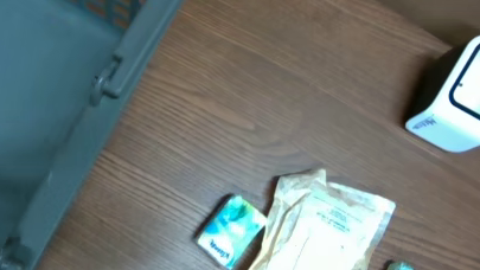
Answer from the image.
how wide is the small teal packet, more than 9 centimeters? No
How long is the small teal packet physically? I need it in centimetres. 7.3 centimeters
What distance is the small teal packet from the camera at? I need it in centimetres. 44.0 centimeters
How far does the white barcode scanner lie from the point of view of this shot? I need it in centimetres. 45.9 centimeters
